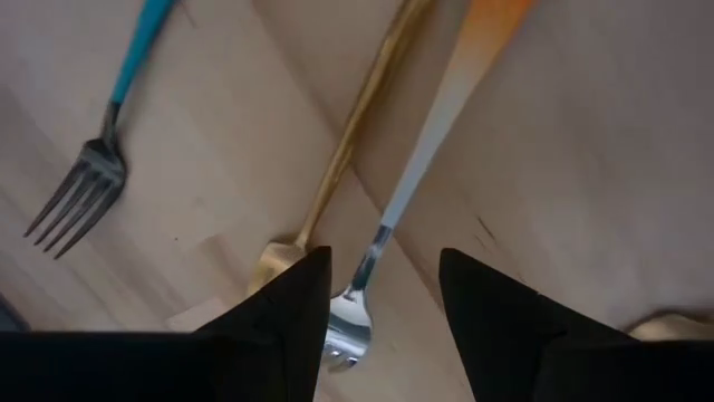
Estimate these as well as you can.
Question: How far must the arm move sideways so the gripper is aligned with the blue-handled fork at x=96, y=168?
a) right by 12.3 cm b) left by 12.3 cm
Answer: b

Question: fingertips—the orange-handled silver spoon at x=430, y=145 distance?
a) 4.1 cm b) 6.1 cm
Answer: a

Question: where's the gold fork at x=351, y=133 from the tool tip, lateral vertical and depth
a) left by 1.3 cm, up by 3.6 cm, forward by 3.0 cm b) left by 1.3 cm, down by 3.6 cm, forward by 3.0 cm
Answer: a

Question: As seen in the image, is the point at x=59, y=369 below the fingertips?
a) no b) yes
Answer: b

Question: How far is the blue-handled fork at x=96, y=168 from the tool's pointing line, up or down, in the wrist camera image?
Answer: up by 1.8 cm

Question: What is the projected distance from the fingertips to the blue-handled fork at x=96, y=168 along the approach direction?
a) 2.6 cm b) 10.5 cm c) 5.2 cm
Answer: c

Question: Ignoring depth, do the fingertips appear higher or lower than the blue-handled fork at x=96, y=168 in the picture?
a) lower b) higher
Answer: a

